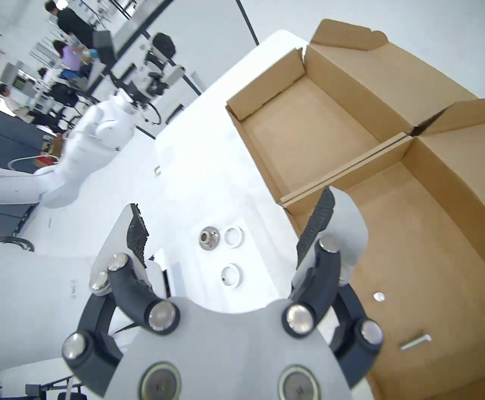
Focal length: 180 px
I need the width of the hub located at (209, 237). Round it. about 0.05 metres
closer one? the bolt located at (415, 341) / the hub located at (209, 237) the bolt
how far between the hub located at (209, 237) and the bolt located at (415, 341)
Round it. about 0.37 metres
